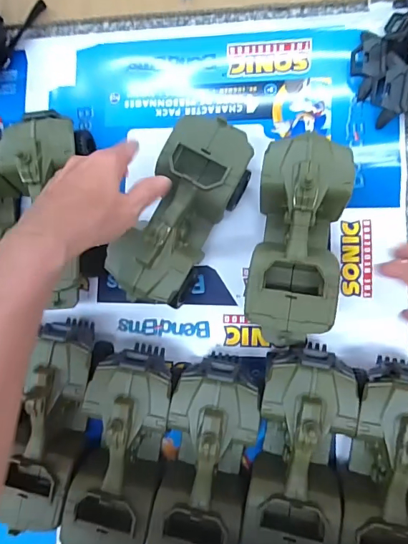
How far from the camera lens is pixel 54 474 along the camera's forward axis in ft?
1.193

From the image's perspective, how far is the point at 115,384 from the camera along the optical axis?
1.184ft

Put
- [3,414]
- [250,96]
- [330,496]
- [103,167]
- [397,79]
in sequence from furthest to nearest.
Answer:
[250,96] > [397,79] > [330,496] > [103,167] > [3,414]

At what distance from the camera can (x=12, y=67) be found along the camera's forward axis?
1.543 feet

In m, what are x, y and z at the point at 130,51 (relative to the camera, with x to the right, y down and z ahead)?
(-0.083, -0.250, 0.454)

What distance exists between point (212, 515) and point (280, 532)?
0.059 m

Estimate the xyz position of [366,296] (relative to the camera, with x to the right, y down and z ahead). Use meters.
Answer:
(0.163, 0.025, 0.401)

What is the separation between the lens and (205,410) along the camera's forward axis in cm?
34.7

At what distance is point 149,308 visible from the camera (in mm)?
436

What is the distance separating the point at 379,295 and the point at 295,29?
295 millimetres

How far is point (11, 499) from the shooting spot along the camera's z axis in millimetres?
356

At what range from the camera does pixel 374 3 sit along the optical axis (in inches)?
16.39

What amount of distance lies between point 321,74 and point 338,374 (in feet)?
1.006

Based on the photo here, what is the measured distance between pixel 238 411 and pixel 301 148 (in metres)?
0.236

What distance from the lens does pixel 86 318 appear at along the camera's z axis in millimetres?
437

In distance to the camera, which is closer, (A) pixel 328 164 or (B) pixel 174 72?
(A) pixel 328 164

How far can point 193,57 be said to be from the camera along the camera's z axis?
443 mm

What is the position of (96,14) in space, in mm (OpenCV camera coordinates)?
(-124, -299, 466)

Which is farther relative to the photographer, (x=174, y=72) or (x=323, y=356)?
(x=174, y=72)

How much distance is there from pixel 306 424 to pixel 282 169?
0.711 feet

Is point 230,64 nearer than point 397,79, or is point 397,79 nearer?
point 397,79

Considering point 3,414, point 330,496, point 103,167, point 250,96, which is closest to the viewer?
point 3,414

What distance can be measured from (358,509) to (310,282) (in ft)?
0.647
